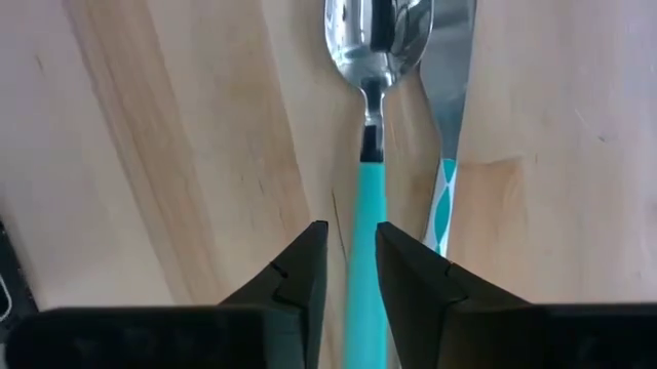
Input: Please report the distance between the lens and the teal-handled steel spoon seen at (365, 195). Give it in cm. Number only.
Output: 13.3
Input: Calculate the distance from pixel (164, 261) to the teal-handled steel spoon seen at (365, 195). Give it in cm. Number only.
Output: 9.8
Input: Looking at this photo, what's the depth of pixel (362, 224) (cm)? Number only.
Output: 13.4
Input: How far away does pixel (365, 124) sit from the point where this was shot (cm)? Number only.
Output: 13.3
